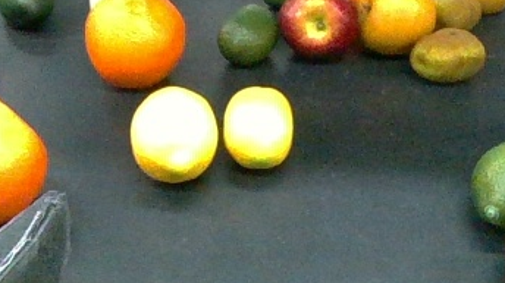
Input: From the camera's view, which way would the rounder yellow fruit at (173,134) have to be slid to move it toward the gripper, right or left?
1) right
2) left
Output: 1)
Input: After rotating the frame by 180°, which direction from the rounder yellow fruit at (173,134), right or left, would you look to find the lemon?
1) left
2) right
Output: 1)
